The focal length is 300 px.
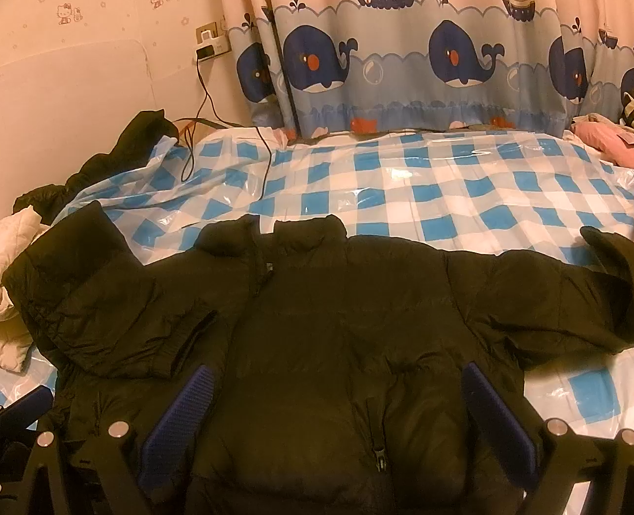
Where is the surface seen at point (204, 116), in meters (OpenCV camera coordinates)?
(-0.419, -0.527, 0.983)

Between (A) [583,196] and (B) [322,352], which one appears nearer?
(B) [322,352]

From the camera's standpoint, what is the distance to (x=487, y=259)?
1.211 feet

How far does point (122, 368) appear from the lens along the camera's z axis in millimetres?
268

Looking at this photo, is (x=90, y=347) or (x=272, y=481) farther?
(x=90, y=347)

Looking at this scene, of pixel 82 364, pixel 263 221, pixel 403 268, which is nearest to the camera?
pixel 82 364

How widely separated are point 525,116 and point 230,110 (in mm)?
1024

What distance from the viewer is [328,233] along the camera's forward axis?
489 mm

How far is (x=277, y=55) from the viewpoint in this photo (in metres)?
0.772

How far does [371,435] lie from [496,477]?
10.4 cm

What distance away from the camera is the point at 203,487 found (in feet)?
0.530

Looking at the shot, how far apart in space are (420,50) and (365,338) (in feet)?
2.862

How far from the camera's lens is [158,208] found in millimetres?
583

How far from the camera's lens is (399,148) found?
2.135 ft

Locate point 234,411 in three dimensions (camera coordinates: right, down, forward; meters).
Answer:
(-0.071, 0.127, 0.223)

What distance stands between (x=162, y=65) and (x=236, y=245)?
3.308 feet

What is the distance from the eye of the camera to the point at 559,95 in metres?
0.598

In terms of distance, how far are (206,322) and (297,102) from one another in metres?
0.761

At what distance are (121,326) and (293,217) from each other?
0.369 m

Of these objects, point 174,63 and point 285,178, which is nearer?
point 285,178

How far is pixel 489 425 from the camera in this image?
74 millimetres

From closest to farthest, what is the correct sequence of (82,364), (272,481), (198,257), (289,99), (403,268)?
1. (272,481)
2. (82,364)
3. (403,268)
4. (198,257)
5. (289,99)

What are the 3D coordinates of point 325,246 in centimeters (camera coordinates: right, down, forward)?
(1.2, -1.6, 46.4)
